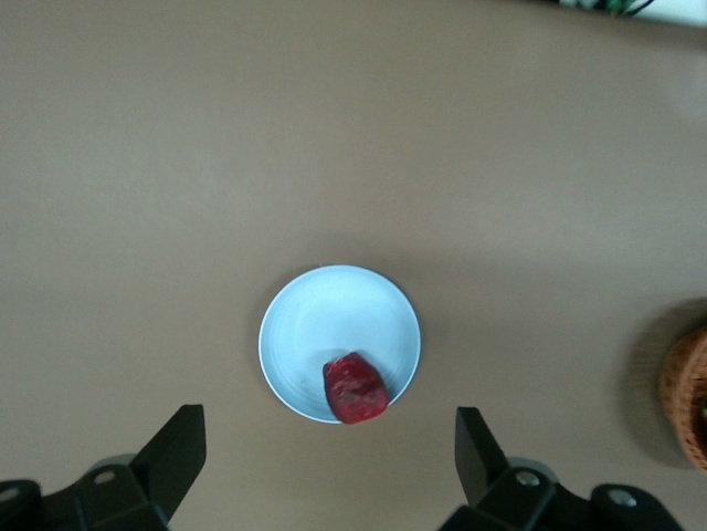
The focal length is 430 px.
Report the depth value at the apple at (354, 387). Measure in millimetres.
492
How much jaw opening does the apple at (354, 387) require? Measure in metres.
0.068
